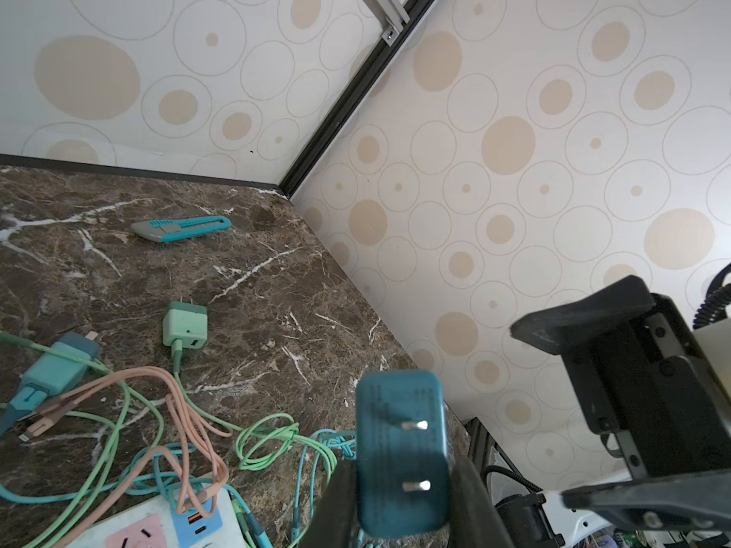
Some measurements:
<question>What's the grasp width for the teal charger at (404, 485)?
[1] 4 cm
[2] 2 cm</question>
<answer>[2]</answer>
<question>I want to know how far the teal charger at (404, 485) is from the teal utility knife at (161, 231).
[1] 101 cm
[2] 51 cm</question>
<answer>[2]</answer>
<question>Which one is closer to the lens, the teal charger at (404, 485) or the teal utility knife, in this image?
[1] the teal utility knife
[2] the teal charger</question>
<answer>[2]</answer>
